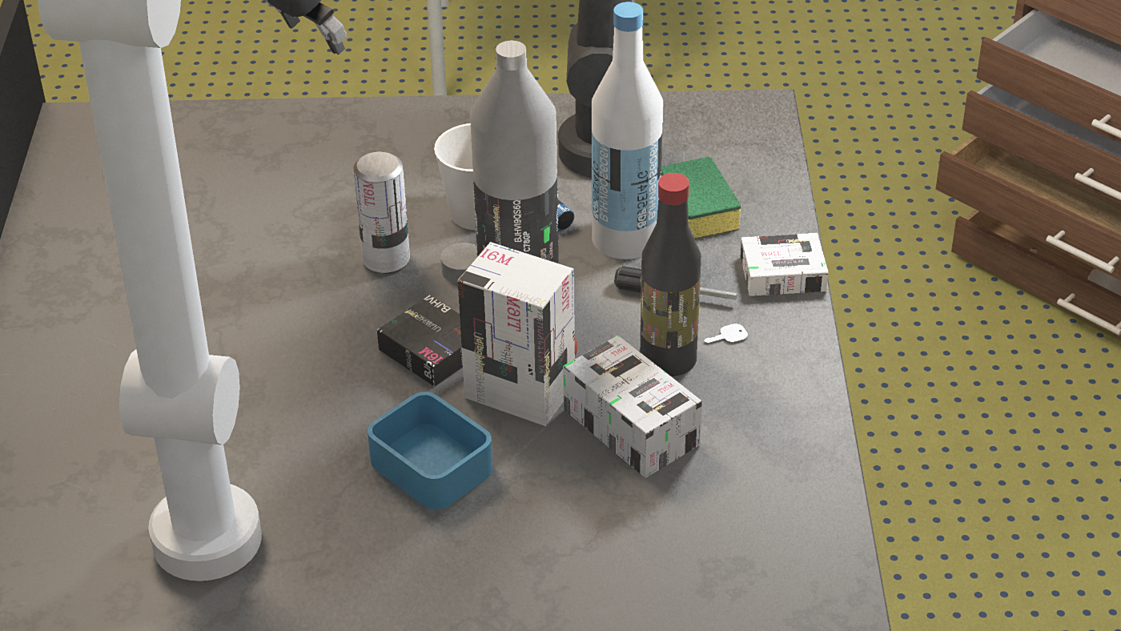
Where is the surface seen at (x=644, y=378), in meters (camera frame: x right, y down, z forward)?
(0.084, 0.063, 1.998)

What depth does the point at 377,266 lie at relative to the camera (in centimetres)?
221.3

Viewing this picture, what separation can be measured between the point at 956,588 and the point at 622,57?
4.374 ft

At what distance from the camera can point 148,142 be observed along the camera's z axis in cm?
159.1

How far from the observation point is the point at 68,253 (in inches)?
88.89

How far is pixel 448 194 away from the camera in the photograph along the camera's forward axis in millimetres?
2258

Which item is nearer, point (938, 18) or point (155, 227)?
point (155, 227)

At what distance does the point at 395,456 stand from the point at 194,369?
26.9cm

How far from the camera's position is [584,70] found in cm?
225.9

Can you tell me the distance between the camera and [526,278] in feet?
6.45

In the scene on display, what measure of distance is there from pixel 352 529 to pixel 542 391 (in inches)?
9.27

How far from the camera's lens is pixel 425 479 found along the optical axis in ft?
6.32

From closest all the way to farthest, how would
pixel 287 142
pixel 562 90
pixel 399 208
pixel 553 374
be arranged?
1. pixel 553 374
2. pixel 399 208
3. pixel 287 142
4. pixel 562 90

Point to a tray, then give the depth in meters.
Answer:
(430,450), 2.009 meters

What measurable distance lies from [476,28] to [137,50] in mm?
2797

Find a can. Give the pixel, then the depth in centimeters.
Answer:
(382,212), 216.3 centimeters

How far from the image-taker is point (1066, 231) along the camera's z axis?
335.0 centimetres

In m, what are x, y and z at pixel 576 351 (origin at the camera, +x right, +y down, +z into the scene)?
(0.017, 0.038, 2.096)

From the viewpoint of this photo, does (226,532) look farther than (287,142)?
No
